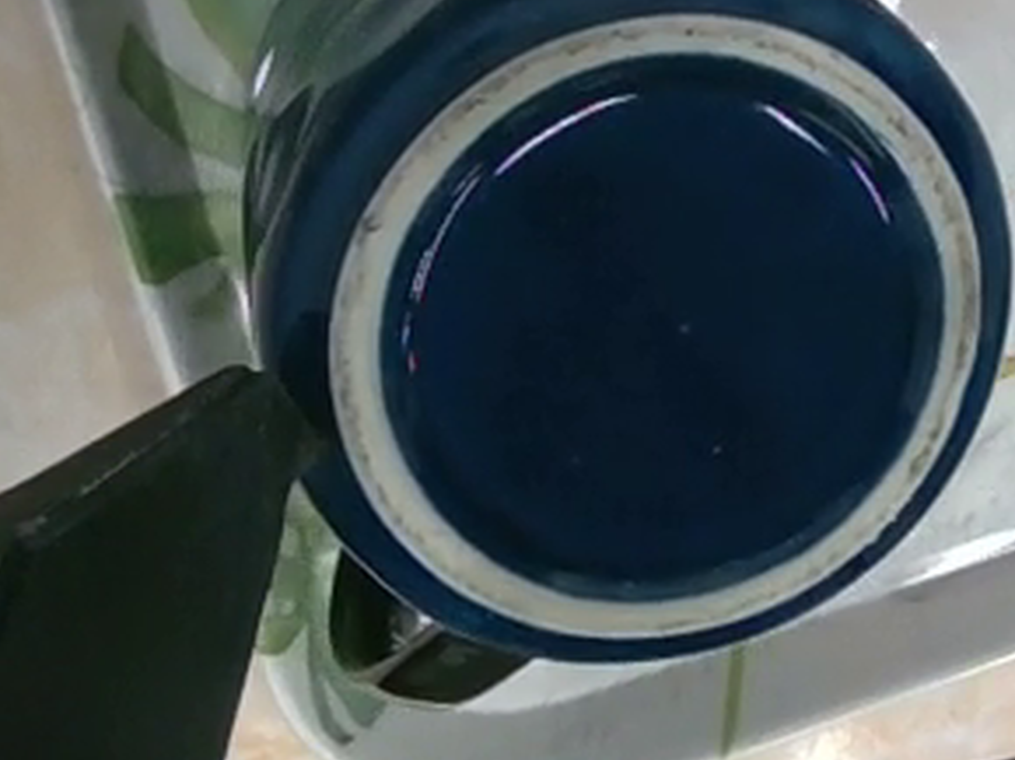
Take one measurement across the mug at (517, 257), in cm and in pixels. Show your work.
Real size ≈ 8.2 cm
Edge pixels: (246, 257), (1009, 257)
Size in pixels = 1009 - 246 = 763 px
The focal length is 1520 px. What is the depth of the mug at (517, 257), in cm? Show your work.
Distance = focal length · real size / size in pixels = 1520 · 8.2 / 763 = 16.3 cm
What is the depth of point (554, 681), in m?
0.27
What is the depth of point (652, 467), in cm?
15.9
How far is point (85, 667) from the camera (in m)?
0.10
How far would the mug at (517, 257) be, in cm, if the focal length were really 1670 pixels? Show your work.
Distance = focal length · real size / size in pixels = 1670 · 8.2 / 763 = 17.9 cm
